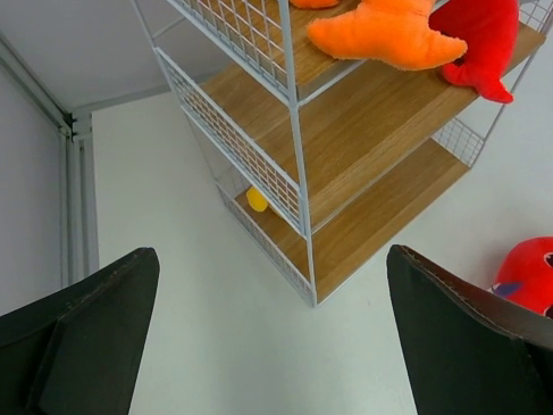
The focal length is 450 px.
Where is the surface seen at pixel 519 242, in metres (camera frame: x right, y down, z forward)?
(0.320, 0.046, 0.588)

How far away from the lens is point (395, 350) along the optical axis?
54.7cm

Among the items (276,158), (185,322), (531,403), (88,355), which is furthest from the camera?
(185,322)

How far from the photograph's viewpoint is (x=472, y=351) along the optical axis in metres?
0.086

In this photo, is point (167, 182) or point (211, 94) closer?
point (211, 94)

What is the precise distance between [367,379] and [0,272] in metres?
0.468

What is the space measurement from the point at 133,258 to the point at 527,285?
1.573 ft

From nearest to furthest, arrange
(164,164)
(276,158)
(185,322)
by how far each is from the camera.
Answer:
1. (276,158)
2. (185,322)
3. (164,164)

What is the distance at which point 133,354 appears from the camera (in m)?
0.124

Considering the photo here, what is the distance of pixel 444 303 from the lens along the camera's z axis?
9.9 centimetres

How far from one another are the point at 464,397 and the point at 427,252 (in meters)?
0.532

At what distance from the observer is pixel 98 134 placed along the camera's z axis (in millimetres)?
736

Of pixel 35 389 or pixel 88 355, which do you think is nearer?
pixel 35 389

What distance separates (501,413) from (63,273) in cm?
69.4

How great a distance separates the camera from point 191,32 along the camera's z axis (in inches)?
26.94

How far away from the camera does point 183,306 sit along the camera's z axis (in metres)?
0.596

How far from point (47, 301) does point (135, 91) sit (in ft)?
2.418

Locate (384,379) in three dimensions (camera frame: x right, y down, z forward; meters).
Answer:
(0.129, 0.205, 0.534)

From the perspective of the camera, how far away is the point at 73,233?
687 millimetres

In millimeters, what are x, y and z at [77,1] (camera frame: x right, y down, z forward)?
(-277, -287, 603)

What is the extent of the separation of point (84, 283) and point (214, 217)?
1.782ft

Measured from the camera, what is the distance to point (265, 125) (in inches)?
16.02

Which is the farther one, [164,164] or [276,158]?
[164,164]
